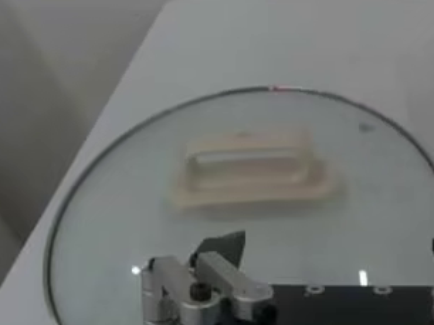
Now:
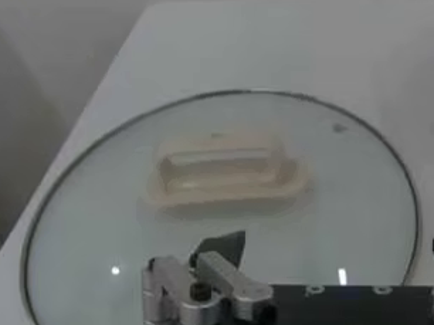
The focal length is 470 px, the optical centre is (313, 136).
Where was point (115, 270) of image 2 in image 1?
[135, 269]
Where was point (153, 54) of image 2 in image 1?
[175, 50]
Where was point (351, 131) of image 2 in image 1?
[379, 130]
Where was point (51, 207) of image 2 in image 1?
[74, 204]
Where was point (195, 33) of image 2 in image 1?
[216, 29]
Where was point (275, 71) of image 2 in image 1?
[299, 68]
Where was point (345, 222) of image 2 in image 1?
[375, 224]
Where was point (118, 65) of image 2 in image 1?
[140, 61]
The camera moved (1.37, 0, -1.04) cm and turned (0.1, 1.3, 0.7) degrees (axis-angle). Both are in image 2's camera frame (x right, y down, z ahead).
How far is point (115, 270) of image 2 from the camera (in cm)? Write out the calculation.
Match in image 1: (135, 269)
Lens distortion: small
Without the rotation = (135, 269) rotated by (-0.1, -1.3, -0.7) degrees = (124, 273)
Shift in x = 124 - 115 = 9 px, too small to triangulate
Depth by eye ~ 30.6 cm
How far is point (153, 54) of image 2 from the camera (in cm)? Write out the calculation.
Match in image 1: (175, 50)
Lens distortion: small
Without the rotation = (175, 50) rotated by (-0.1, -1.3, -0.7) degrees = (162, 52)
Shift in x = 162 - 153 = 9 px, too small to triangulate
Depth by eye ~ 51.8 cm
